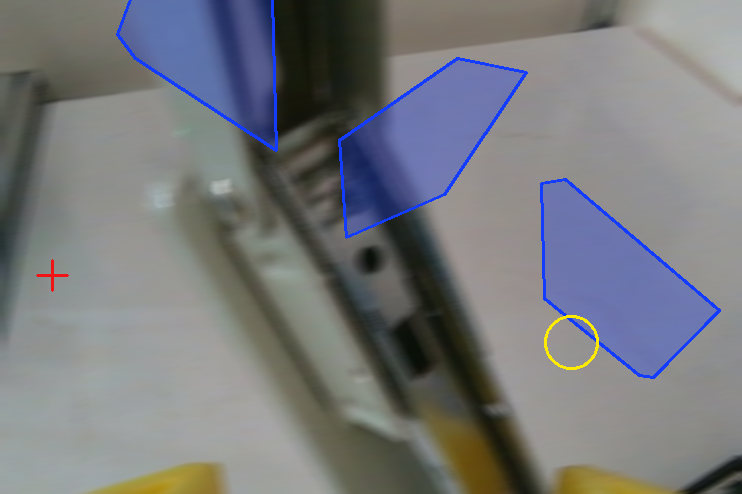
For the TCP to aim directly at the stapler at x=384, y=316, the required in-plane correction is 0.1 centimetres left and 3.8 centimetres up.
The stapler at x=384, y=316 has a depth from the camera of 7.3 centimetres.
